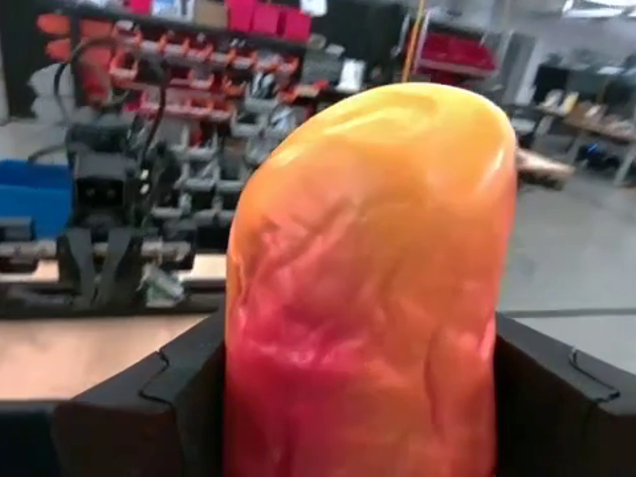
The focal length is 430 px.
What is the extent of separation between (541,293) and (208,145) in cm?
226.7

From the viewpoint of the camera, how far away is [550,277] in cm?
305.7

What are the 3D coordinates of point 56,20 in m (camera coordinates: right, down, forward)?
(-1.340, -1.114, 2.130)

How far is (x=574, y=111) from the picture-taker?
501.9 centimetres

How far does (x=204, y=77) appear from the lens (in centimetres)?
204.8

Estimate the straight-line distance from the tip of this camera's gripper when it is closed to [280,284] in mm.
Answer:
41

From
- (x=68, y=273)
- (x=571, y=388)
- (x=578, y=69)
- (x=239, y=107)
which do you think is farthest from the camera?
(x=578, y=69)

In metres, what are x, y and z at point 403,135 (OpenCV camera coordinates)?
(0.014, -0.017, 0.073)

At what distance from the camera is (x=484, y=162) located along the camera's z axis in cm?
7.3

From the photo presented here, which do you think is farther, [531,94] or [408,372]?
[531,94]

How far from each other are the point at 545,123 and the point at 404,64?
2.010 metres

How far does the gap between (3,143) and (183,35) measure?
237.9 centimetres

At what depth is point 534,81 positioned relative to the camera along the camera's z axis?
5073mm

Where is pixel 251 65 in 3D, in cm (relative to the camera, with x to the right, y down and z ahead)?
(-32.6, -83.6, 205.9)

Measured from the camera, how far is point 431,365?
69mm

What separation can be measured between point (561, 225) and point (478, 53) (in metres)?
2.043

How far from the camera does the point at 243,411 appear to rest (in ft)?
0.244

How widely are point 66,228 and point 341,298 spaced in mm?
393

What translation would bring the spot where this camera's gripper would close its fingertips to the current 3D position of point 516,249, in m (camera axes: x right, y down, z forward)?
(1.550, 0.071, 3.296)

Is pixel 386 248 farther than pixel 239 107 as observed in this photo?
No

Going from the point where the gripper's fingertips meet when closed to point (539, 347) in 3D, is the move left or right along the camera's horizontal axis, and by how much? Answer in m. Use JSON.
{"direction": "right", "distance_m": 0.031}

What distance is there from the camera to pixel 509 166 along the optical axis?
7.6cm

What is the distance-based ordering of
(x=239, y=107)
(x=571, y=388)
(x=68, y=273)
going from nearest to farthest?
(x=571, y=388), (x=68, y=273), (x=239, y=107)

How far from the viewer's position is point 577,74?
193.52 inches

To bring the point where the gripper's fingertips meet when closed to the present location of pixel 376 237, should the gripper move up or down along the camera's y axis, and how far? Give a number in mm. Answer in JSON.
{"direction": "up", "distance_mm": 19}

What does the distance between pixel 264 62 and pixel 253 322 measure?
86.30 inches

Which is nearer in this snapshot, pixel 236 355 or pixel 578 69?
pixel 236 355
